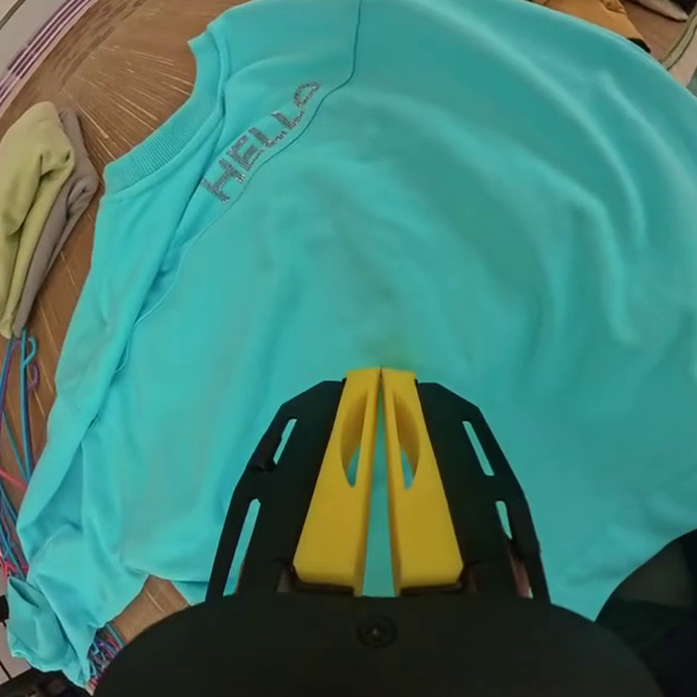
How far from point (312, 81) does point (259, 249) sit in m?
0.146

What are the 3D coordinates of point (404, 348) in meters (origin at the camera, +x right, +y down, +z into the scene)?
(0.029, 0.000, 0.175)

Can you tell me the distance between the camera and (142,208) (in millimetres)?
204

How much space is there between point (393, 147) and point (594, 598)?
0.303 meters

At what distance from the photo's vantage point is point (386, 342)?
17.8cm

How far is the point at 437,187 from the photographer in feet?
0.570

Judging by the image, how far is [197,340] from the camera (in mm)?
202

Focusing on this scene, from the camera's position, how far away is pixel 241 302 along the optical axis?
192mm

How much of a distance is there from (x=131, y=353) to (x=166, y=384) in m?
0.043

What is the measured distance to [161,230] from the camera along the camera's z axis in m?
0.205

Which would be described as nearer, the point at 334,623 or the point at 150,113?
the point at 334,623

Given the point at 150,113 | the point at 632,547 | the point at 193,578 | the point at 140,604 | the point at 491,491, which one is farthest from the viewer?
the point at 150,113

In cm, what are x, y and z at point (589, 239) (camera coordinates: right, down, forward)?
(13.1, -6.3, 14.9)

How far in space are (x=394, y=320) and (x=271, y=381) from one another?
0.078m

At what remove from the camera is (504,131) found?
16.4 cm

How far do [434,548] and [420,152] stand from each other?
0.646ft

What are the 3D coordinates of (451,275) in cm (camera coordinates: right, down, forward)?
(5.4, -4.0, 17.1)

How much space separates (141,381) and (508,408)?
238 mm

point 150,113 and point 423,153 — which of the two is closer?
point 423,153

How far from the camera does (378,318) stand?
180 mm

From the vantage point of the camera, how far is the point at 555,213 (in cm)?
15.7

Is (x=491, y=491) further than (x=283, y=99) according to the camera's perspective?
No

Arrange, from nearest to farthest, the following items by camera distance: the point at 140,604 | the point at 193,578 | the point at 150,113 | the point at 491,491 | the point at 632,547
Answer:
the point at 491,491 < the point at 632,547 < the point at 193,578 < the point at 140,604 < the point at 150,113
